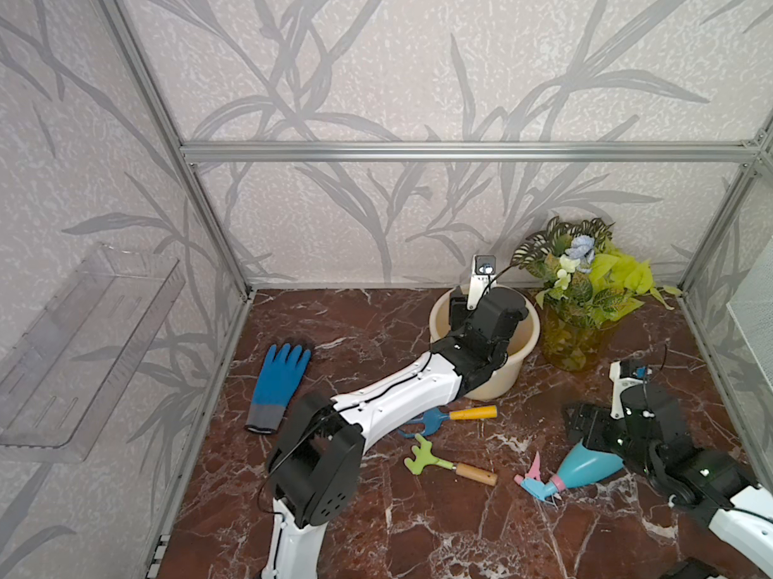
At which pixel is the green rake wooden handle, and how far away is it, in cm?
(424, 456), 92.9 cm
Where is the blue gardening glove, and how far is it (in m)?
(279, 375), 1.045 m
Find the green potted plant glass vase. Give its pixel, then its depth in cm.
(588, 284), 93.8 cm
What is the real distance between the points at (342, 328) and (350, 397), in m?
0.63
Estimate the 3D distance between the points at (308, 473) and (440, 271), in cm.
80.9
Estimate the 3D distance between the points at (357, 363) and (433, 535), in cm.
42.3
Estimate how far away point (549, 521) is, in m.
0.85
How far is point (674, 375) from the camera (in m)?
1.06
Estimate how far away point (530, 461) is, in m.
0.92
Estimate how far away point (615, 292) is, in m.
0.92
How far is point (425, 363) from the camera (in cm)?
61.3
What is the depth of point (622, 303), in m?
0.85
